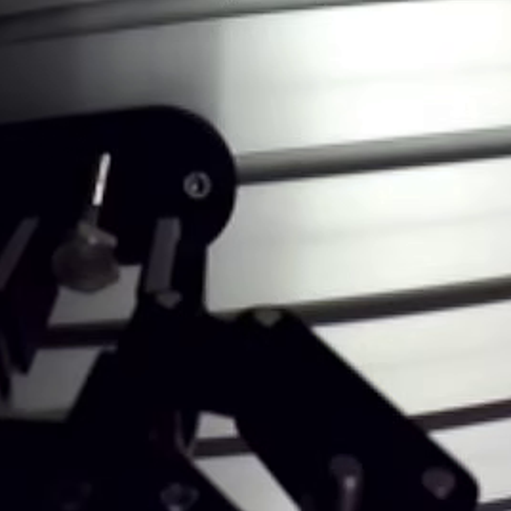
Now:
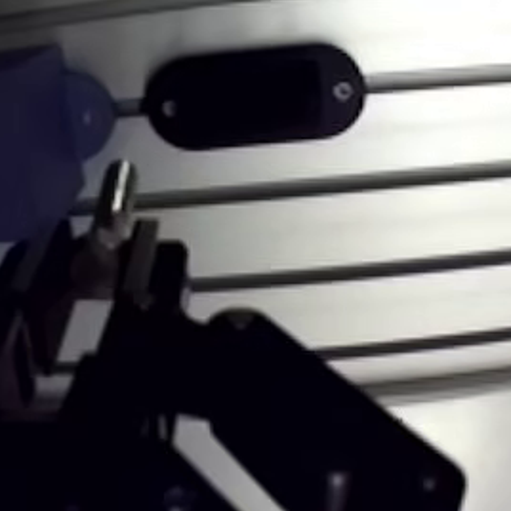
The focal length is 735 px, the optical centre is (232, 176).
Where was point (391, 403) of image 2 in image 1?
out of view
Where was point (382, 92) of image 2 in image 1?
[268, 182]
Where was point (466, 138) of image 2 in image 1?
[411, 249]
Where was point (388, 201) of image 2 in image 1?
hidden
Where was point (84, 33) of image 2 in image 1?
out of view
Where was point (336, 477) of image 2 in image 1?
on the gripper
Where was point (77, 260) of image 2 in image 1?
on the gripper
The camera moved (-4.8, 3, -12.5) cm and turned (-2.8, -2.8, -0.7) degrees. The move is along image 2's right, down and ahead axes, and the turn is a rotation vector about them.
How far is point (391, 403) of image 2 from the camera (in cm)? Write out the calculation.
In image 1: out of view, so can't triangulate
Depth ≈ 37.8 cm
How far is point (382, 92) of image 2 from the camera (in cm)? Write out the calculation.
In image 1: (268, 182)
Lens distortion: small
Without the rotation = (268, 182) rotated by (2.8, 2.8, 0.7) degrees = (304, 147)
Parallax in x = 304 - 382 = -78 px
Pixels from centre = 304 - 232 = 72 px
Depth = (focal length × move right - pixels from centre × move ahead) / parallax = (735 × (-4.8) - 72 × (-12.5)) / (-78) = (-3528 - (-900)) / (-78) = -2628 / (-78) = 33.7 cm
